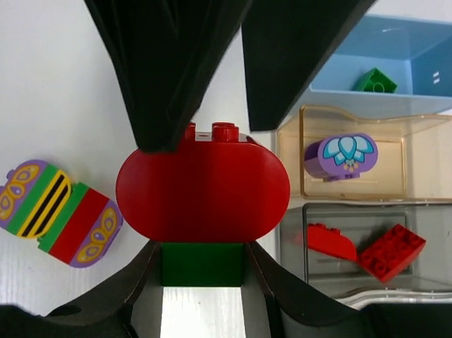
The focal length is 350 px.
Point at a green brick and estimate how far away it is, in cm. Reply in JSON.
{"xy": [196, 265], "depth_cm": 13.1}
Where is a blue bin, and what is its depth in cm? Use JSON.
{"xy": [427, 57], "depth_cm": 35.9}
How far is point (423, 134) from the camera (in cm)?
35.1
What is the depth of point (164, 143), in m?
0.104
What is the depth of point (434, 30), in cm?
32.1
